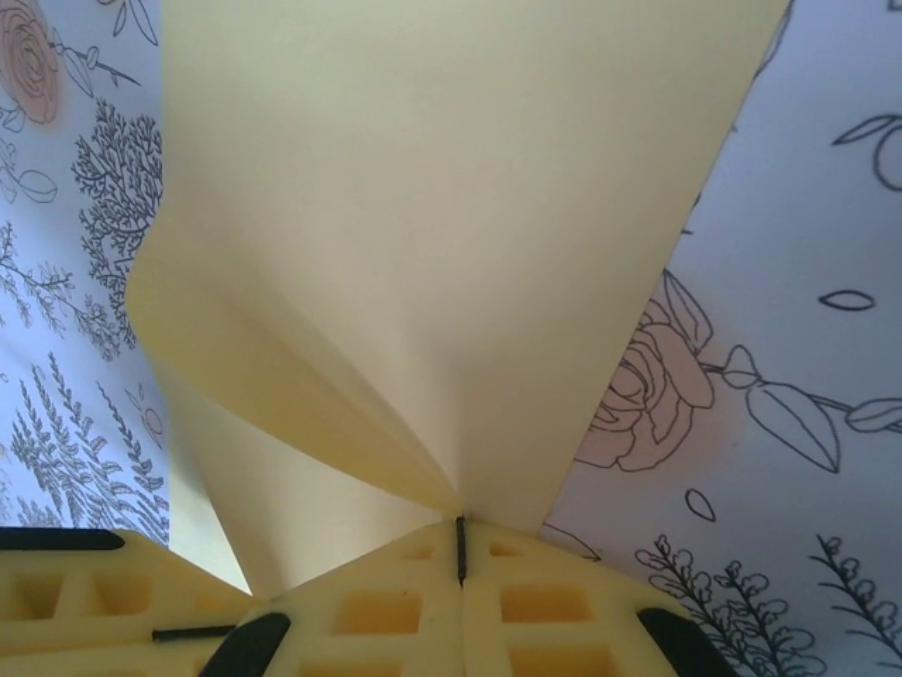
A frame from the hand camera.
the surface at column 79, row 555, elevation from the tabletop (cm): 4
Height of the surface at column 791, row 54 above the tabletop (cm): 0
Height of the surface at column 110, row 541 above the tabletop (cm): 3
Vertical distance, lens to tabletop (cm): 6
